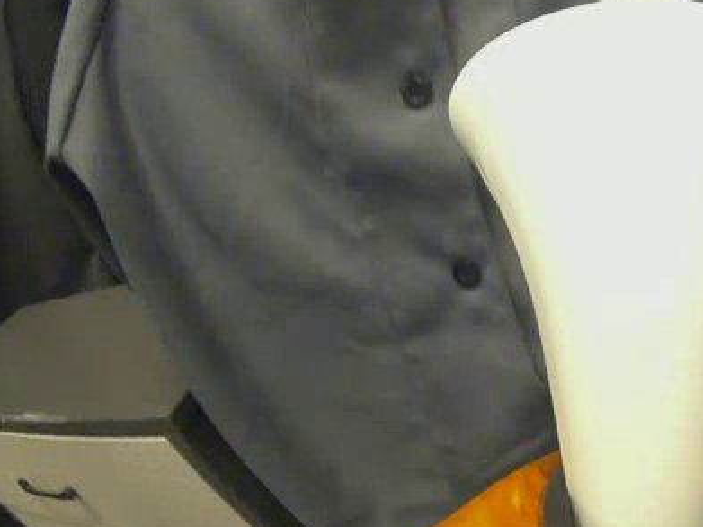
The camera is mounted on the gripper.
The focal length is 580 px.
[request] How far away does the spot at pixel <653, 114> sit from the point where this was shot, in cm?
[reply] roughly 10.8 cm
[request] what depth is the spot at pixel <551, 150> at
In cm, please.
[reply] roughly 12.3 cm
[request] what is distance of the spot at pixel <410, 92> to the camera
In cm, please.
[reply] roughly 26.1 cm
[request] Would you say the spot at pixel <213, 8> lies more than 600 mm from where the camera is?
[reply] no
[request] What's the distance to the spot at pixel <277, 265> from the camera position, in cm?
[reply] roughly 32.3 cm
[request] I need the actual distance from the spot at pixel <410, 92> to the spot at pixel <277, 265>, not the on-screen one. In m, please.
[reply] roughly 0.129 m
